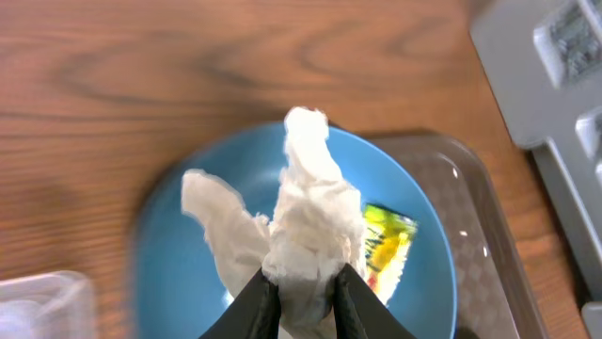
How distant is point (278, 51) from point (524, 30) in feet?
0.809

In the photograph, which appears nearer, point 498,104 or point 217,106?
point 217,106

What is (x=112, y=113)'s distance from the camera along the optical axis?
246 mm

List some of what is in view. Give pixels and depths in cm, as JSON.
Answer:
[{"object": "crumpled white tissue", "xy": [306, 203], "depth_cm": 10.3}, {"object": "large dark blue bowl", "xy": [179, 273], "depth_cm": 20.2}, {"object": "yellow-green-orange wrapper", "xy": [386, 239], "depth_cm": 22.5}]

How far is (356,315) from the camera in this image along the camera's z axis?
0.064 meters

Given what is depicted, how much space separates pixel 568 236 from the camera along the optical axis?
28.5cm

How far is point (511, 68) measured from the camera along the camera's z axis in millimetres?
318

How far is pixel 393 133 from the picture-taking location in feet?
0.965

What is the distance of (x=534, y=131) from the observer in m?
0.299

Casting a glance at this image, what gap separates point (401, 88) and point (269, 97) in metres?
0.137

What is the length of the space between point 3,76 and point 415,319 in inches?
14.17

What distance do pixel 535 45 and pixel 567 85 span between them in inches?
2.05

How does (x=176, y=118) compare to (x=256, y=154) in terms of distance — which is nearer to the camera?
(x=256, y=154)

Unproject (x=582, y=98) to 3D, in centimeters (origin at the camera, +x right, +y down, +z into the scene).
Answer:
(23.9, -6.2, 25.8)

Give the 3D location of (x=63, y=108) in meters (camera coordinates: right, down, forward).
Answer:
(-0.190, -0.049, 0.239)

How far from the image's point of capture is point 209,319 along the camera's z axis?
0.207m

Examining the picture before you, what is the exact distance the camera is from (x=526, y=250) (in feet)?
0.925
